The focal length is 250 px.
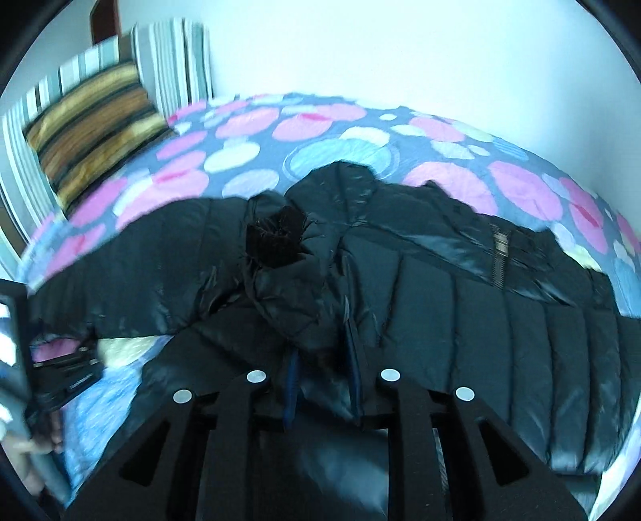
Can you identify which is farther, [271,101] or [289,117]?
[271,101]

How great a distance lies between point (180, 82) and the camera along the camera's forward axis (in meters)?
0.594

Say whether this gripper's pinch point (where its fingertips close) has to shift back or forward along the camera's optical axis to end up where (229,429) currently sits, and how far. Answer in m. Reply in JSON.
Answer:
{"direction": "back", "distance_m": 0.078}

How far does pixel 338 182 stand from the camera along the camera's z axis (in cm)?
24.4

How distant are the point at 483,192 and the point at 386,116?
305mm

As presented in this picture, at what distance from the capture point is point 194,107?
0.661 m

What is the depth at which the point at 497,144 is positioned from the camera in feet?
1.293

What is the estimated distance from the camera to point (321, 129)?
42.5cm

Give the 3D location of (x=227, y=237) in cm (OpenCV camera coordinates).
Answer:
(-8.3, -2.6, 19.9)

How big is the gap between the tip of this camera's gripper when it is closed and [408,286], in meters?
0.078

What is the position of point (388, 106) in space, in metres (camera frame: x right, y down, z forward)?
(0.163, -0.409, 0.512)

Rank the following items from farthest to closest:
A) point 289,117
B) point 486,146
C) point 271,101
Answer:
point 271,101 → point 289,117 → point 486,146

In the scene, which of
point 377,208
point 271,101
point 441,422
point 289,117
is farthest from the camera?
point 271,101

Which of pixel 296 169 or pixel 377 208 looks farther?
pixel 296 169

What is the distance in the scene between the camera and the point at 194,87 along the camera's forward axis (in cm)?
65.5

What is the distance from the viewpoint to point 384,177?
0.314 m

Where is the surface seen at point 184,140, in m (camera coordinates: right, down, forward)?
(-0.367, -0.335, 0.507)

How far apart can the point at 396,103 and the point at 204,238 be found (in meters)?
0.605

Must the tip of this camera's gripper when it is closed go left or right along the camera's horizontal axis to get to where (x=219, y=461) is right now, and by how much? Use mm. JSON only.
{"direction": "left", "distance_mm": 25}

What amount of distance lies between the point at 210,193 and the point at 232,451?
13.37 inches

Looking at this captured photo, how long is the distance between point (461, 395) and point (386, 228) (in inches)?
6.69

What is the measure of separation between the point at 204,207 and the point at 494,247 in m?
0.292

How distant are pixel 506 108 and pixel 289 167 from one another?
53.6 centimetres

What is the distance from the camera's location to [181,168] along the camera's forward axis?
387mm

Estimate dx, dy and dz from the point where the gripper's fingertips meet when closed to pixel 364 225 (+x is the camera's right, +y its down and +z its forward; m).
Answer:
(0.035, -0.074, 0.085)

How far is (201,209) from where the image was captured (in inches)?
8.56

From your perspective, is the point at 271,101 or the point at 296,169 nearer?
the point at 296,169
